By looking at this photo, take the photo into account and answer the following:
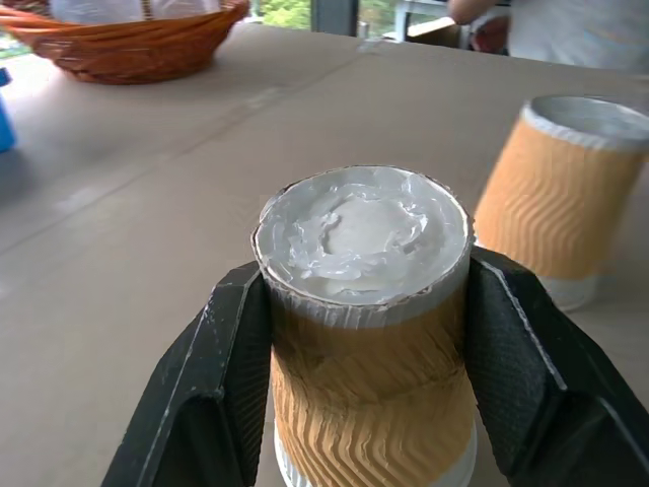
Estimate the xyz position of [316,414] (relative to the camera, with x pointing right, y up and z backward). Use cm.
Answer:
(-0.2, -3.9, -9.1)

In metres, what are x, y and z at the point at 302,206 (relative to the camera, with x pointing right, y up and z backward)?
(-0.006, 0.010, -0.104)

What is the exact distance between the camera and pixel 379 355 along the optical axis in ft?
0.261

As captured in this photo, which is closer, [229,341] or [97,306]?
[229,341]

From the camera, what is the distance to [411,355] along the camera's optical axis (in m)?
0.081

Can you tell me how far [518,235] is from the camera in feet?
0.598

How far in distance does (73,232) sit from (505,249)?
0.235 meters

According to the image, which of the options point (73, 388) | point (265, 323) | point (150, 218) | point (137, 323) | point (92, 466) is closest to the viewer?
point (265, 323)

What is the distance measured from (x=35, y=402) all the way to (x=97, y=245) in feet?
0.321

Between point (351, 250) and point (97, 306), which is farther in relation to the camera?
point (97, 306)

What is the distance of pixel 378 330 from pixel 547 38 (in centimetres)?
105.8

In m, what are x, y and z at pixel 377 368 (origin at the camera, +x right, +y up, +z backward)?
(0.011, -0.025, -0.081)

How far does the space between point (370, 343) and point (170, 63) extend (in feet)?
1.469

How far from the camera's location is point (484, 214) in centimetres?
19.6

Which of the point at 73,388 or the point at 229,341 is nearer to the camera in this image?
the point at 229,341

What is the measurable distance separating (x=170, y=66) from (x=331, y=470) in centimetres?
45.3

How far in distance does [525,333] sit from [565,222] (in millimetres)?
130

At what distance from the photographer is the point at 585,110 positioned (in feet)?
0.592

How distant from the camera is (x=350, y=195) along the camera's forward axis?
0.349 feet

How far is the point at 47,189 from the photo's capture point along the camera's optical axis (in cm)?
26.8

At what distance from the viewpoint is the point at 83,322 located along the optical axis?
175mm

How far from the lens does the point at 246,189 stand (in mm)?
270

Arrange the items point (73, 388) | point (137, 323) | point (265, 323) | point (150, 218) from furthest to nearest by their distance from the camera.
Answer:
point (150, 218)
point (137, 323)
point (73, 388)
point (265, 323)
